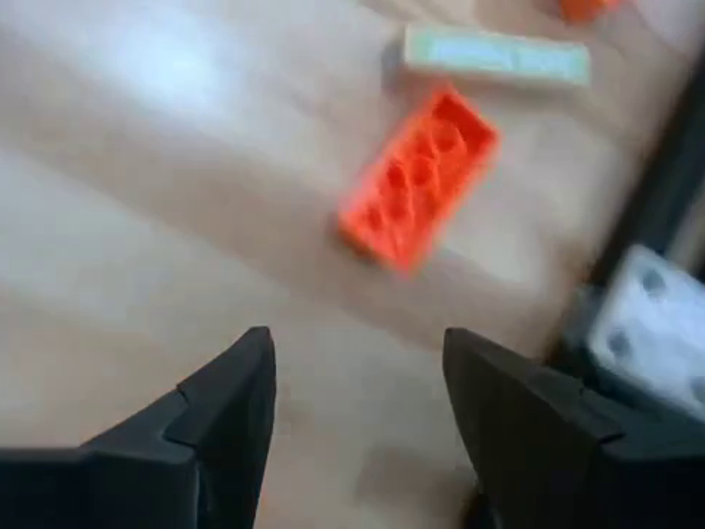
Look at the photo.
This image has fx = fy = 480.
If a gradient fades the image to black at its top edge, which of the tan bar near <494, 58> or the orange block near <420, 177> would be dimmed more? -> the tan bar
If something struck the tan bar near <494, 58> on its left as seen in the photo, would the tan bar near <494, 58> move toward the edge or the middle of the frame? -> the edge
